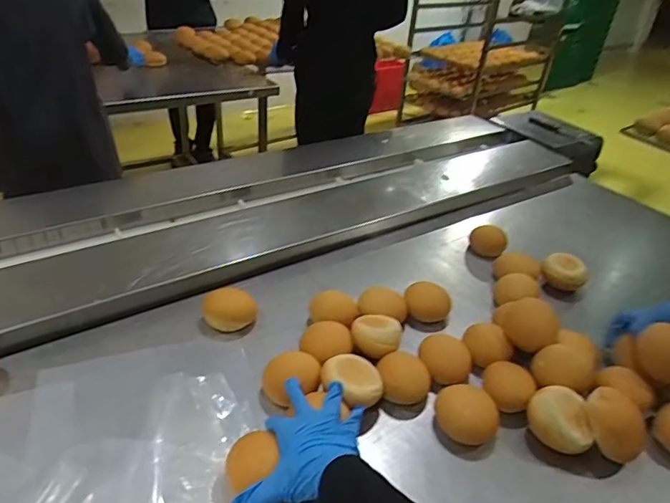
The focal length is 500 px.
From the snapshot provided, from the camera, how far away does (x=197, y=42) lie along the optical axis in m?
2.318

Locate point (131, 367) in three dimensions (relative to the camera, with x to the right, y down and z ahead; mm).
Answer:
(-291, 165, 711)

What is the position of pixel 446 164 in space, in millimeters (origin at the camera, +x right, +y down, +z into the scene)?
(379, -296, 1697)

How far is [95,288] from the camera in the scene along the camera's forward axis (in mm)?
928

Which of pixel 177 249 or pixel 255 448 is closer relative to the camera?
pixel 255 448

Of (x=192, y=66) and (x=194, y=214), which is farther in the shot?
(x=192, y=66)

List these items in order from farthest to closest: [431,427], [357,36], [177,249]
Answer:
1. [357,36]
2. [177,249]
3. [431,427]

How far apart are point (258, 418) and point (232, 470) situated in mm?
108

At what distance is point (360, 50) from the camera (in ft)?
6.452

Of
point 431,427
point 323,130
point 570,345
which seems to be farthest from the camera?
point 323,130

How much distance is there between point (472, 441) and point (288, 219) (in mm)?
698

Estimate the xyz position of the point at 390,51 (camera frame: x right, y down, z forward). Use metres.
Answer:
(0.299, -1.076, 2.685)

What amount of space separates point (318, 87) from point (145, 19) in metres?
1.189

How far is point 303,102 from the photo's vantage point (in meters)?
2.055

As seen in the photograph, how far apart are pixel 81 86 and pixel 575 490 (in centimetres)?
147.3

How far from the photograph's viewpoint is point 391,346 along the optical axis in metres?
0.718

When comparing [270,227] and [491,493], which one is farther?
[270,227]

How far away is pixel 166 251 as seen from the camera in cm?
102.3

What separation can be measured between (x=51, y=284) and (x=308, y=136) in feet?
4.611

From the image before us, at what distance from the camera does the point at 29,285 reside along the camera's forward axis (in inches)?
34.66

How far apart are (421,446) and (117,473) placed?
36.0cm

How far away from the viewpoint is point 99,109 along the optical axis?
147.7 cm

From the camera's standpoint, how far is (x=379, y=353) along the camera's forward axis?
725mm
